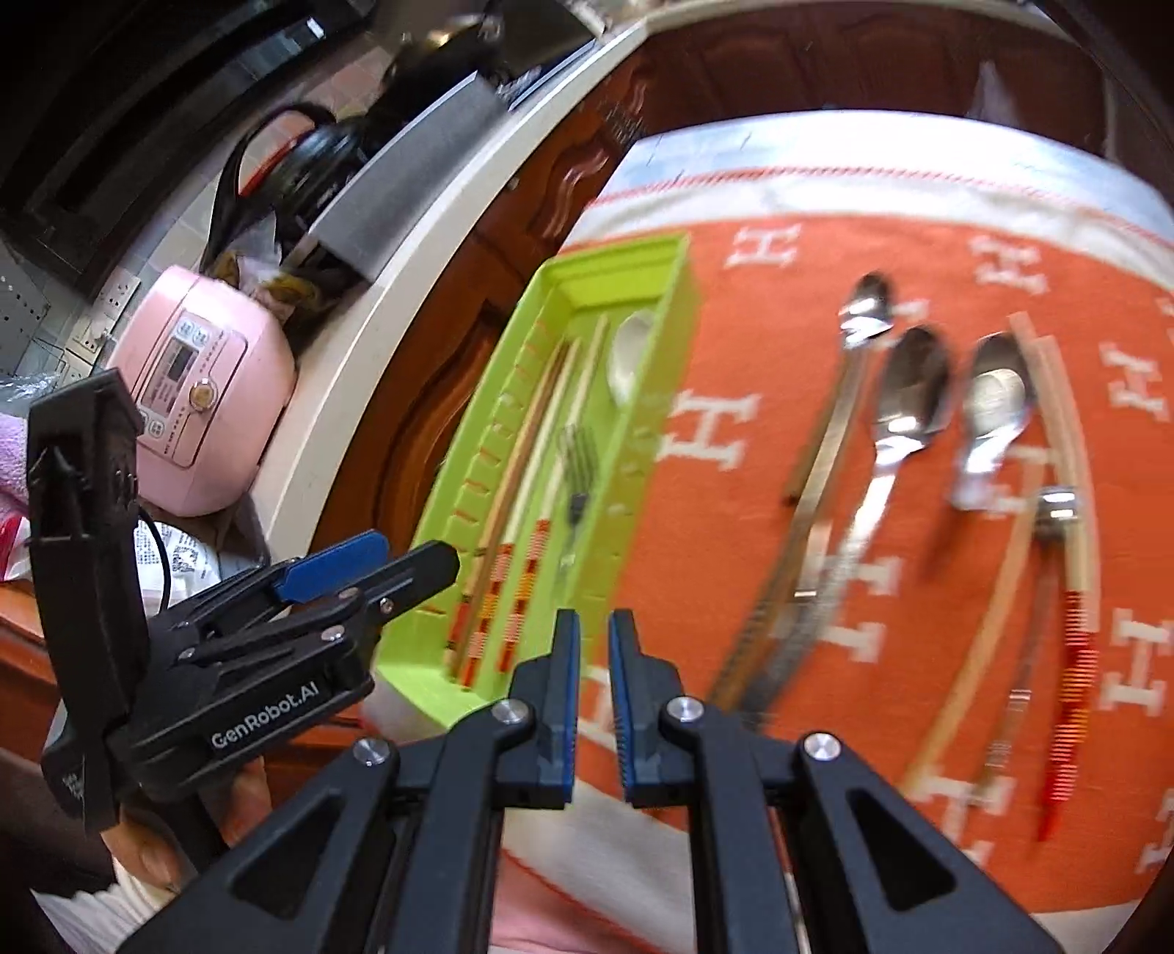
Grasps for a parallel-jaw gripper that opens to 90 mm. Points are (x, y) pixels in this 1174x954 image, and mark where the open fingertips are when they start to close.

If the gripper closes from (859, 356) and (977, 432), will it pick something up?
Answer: Yes

